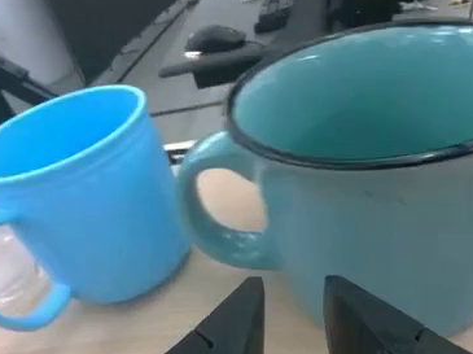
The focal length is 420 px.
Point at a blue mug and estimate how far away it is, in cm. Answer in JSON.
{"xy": [68, 169], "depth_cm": 16.3}
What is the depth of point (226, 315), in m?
0.080
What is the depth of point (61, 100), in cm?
22.0
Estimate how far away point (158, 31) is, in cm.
388.4
